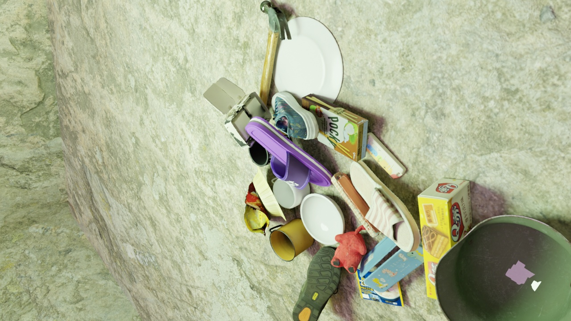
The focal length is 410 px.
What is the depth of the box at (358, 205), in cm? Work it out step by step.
Edges: (335, 173), (378, 236)
Physical size across the line of sight ~ 18.9 cm
Size in pixels = sqrt((378 - 335)**2 + (236 - 173)**2) = 76 px
Distance from the camera = focal length * physical size / size in pixels = 410 * 18.9 / 76 = 102.0 cm
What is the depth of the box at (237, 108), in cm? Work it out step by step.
Edges: (210, 86), (252, 142)
Physical size across the line of sight ~ 18.7 cm
Size in pixels = sqrt((252 - 210)**2 + (142 - 86)**2) = 70 px
Distance from the camera = focal length * physical size / size in pixels = 410 * 18.7 / 70 = 109.5 cm
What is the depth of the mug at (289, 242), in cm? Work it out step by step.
Edges: (273, 250), (306, 228)
Physical size across the line of sight ~ 11.6 cm
Size in pixels = sqrt((306 - 273)**2 + (250 - 228)**2) = 40 px
Distance from the camera = focal length * physical size / size in pixels = 410 * 11.6 / 40 = 118.9 cm
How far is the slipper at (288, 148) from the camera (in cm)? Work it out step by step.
Edges: (249, 121), (329, 185)
Physical size across the line of sight ~ 26.5 cm
Size in pixels = sqrt((329 - 249)**2 + (185 - 121)**2) = 102 px
Distance from the camera = focal length * physical size / size in pixels = 410 * 26.5 / 102 = 106.5 cm
